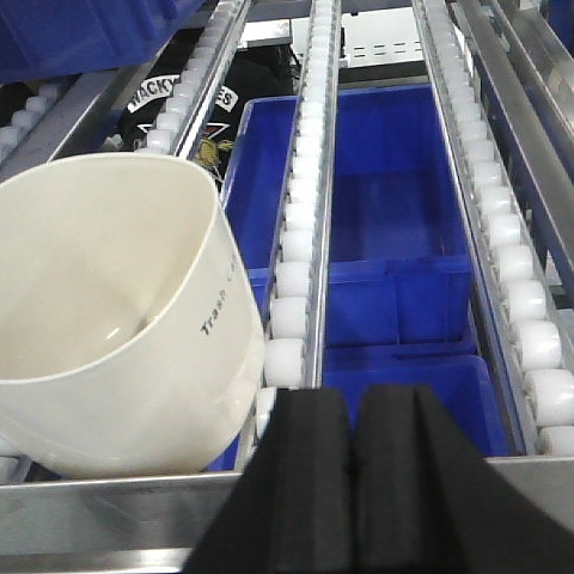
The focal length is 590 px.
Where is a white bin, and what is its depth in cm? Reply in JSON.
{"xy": [111, 311], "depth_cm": 35.3}
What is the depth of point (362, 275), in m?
0.713
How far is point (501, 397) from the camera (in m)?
0.335
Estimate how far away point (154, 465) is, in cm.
27.3
